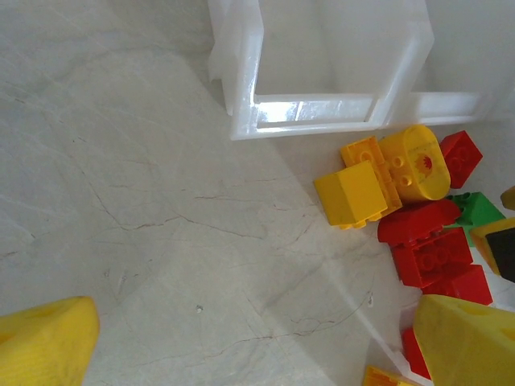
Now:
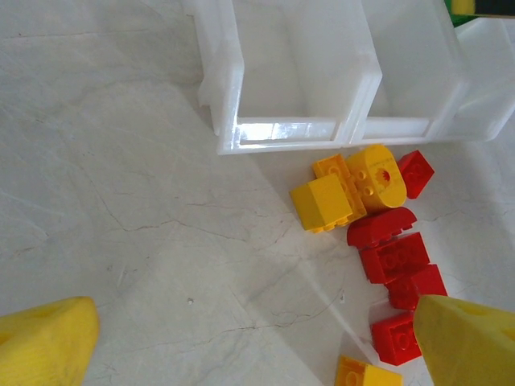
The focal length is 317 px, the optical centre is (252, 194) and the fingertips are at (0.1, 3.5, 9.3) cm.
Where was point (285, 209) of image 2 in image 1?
[309, 201]
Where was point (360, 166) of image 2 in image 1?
[396, 151]
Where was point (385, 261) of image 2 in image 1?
[421, 262]
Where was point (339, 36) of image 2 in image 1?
out of view
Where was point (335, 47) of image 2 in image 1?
[376, 5]
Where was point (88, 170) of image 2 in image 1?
[79, 159]
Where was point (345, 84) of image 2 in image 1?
[387, 51]
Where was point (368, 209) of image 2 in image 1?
[404, 201]
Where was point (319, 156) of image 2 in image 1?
[348, 139]
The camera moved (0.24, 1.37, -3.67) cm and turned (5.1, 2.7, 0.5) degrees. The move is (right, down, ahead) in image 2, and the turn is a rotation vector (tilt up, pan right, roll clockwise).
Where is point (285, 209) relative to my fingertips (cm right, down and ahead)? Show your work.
Same point in image 1: (309, 201)
Lens distortion: small
Without the rotation = (309, 201) rotated by (-5.1, -2.7, -0.5) degrees = (294, 229)
Disparity in y = 229 − 209 = 20 px
Pixels from centre = 229 − 194 = 35 px
Depth = (focal length × move down − pixels from centre × move ahead) / disparity = (317 × 1.37 − 35 × (-3.67)) / 20 = (434.29 − (-128.45)) / 20 = 562.74 / 20 = 28.1 cm
Right of the camera = (x − centre x) × depth / focal length = (285 − 252) × 28.1 / 317 = 2.9 cm
Down from the camera = (y − centre y) × depth / focal length = (209 − 194) × 28.1 / 317 = 1.3 cm
Offset = (right, down, depth) − fingertips = (2.9, 1.3, 28.1) − (0.1, 3.5, 9.3) = (2.8, -2.2, 18.8) cm
Between the fingers? no
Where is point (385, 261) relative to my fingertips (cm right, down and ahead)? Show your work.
Same point in image 1: (421, 262)
Lens distortion: small
Without the rotation = (421, 262) rotated by (-5.1, -2.7, -0.5) degrees = (407, 289)
Disparity in y = 289 − 261 = 28 px
Pixels from centre = 289 − 194 = 95 px
Depth = (focal length × move down − pixels from centre × move ahead) / disparity = (317 × 1.37 − 95 × (-3.67)) / 28 = (434.29 − (-348.65)) / 28 = 782.94 / 28 = 28.0 cm
Right of the camera = (x − centre x) × depth / focal length = (385 − 252) × 28.0 / 317 = 11.7 cm
Down from the camera = (y − centre y) × depth / focal length = (261 − 194) × 28.0 / 317 = 5.9 cm
Offset = (right, down, depth) − fingertips = (11.7, 5.9, 28.0) − (0.1, 3.5, 9.3) = (11.6, 2.4, 18.7) cm
Between the fingers? no
